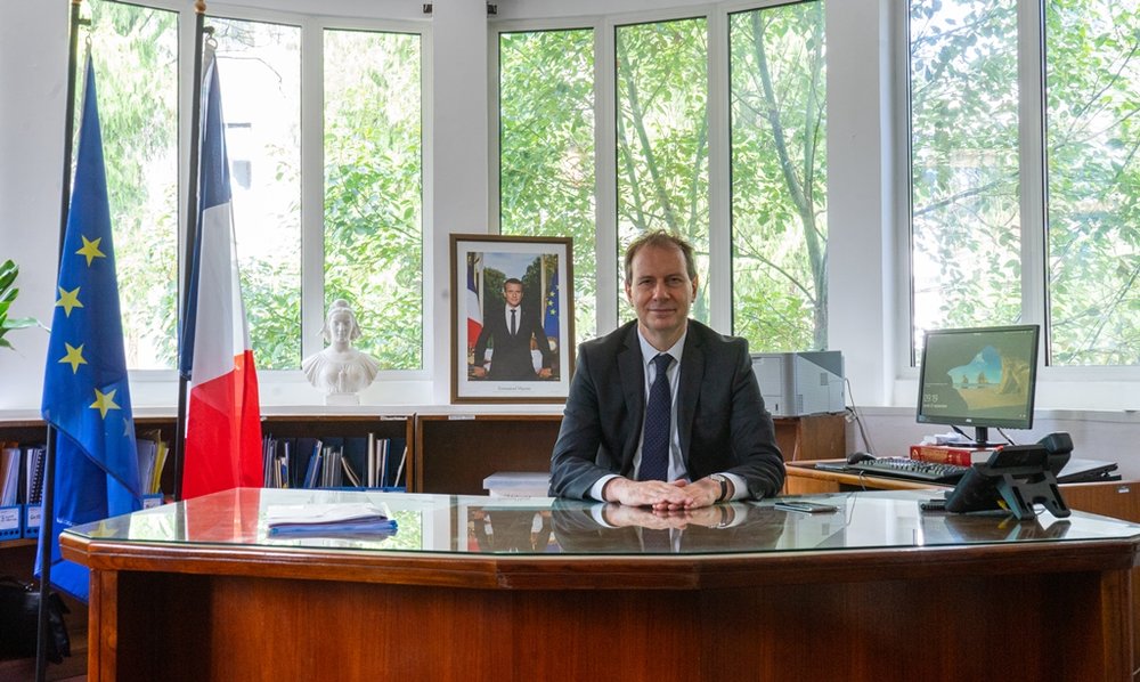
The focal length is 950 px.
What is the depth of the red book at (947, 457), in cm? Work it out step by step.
Opposite edges: (909, 453), (988, 458)
True size ≈ 25.8 cm
Size in pixels = √((988 - 909)² + (458 - 453)²) = 79 px
Distance = focal length × true size / size in pixels = 950 × 25.8 / 79 = 310.3 cm
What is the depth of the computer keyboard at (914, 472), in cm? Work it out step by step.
Opposite edges: (847, 460), (962, 477)
True size ≈ 37.0 cm
Size in pixels = √((962 - 847)² + (477 - 460)²) = 116 px
Distance = focal length × true size / size in pixels = 950 × 37.0 / 116 = 303.0 cm
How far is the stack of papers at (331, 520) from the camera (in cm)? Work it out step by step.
Opposite edges: (265, 521), (396, 521)
True size ≈ 22.6 cm
Size in pixels = 396 - 265 = 131 px
Distance = focal length × true size / size in pixels = 950 × 22.6 / 131 = 163.9 cm
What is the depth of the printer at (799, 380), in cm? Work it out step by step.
Opposite edges: (757, 382), (845, 382)
True size ≈ 34.3 cm
Size in pixels = 845 - 757 = 88 px
Distance = focal length × true size / size in pixels = 950 × 34.3 / 88 = 370.3 cm
